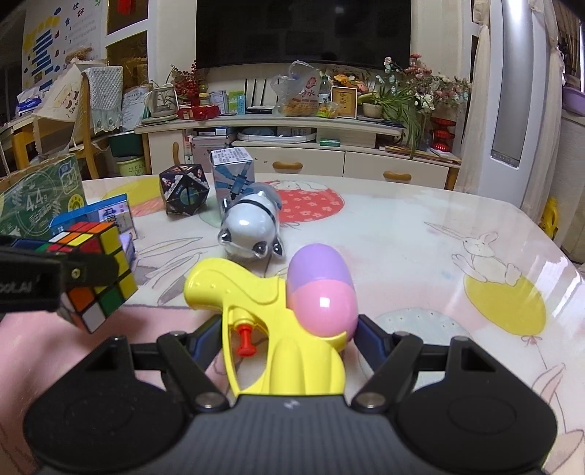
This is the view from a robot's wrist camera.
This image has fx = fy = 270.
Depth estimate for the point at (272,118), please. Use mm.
The depth is 1086 millimeters.
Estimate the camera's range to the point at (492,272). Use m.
About 0.214 meters.
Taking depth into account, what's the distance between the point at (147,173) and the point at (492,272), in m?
My estimate is 1.548 meters.
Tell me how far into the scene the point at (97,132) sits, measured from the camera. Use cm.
Somewhere near 107.4 centimeters.
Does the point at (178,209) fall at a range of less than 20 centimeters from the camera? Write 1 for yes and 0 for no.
0
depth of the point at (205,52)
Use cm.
About 108.5 centimeters from the camera.
